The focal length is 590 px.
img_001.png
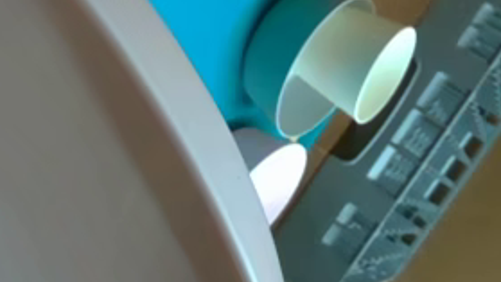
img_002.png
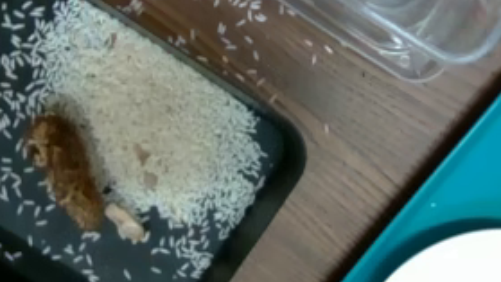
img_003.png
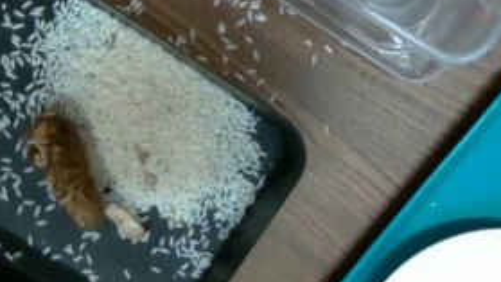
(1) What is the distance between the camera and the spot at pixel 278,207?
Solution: The spot at pixel 278,207 lies at roughly 364 millimetres from the camera.
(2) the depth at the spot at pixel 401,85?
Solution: The spot at pixel 401,85 lies at roughly 361 millimetres from the camera.
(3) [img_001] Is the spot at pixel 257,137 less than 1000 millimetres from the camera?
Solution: Yes
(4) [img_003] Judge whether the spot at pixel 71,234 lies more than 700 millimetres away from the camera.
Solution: No
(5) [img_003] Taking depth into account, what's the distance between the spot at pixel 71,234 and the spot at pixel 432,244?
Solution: The vector from the spot at pixel 71,234 to the spot at pixel 432,244 has a length of 227 millimetres.
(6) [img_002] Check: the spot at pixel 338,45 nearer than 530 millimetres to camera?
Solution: Yes
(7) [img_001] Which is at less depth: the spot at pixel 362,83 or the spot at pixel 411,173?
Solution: The spot at pixel 362,83 and the spot at pixel 411,173 differ in depth, and the closer of them is the spot at pixel 362,83.
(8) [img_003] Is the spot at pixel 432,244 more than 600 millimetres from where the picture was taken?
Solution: No
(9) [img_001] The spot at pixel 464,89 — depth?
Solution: Looking through the camera, the spot at pixel 464,89 is about 665 millimetres away.
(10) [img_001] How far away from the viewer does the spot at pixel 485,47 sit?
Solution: The camera is separated from the spot at pixel 485,47 by 660 millimetres.
